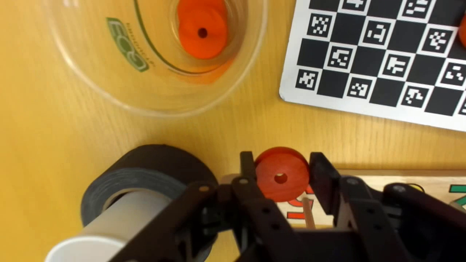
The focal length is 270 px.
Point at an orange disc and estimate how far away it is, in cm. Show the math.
Position in the image: (282, 166)
Opposite edges: (280, 147), (284, 201)
Span in the image = sqrt((284 - 280)^2 + (201 - 147)^2) = 54 px
Real span ≈ 3.5 cm
Distance from the camera = focal length * real span / span in the image = 270 * 3.5 / 54 = 17.5 cm
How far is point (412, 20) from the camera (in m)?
0.18
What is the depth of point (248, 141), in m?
0.24
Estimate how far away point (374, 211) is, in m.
0.10
